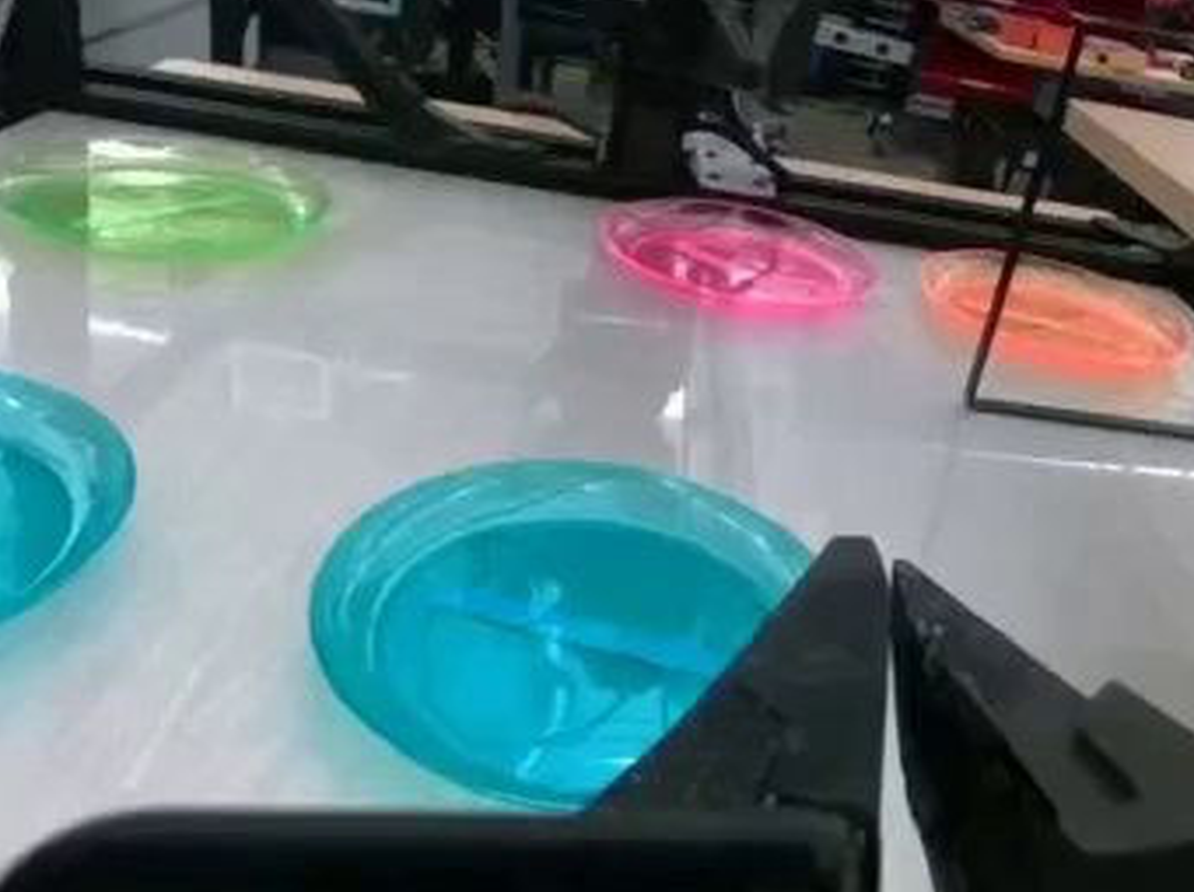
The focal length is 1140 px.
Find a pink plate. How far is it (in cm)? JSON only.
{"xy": [740, 257], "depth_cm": 62.8}
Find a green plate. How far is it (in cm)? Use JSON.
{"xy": [148, 201], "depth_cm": 55.1}
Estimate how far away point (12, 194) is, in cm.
53.1
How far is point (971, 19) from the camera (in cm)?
315.4
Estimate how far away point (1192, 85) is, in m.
2.925
